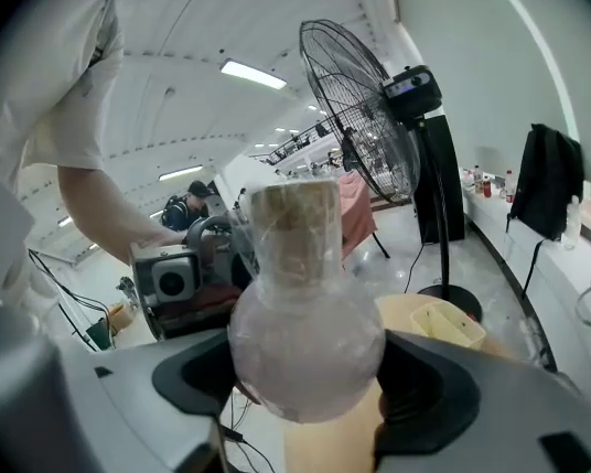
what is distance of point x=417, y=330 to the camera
Approximately 24.3 cm.

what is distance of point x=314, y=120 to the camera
Approximately 448.4 cm.

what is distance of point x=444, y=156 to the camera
Approximately 96.2 cm.

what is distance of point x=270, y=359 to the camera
Approximately 6.6 cm.

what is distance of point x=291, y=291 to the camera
Approximately 7.3 cm.

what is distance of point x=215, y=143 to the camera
Approximately 407.6 cm.

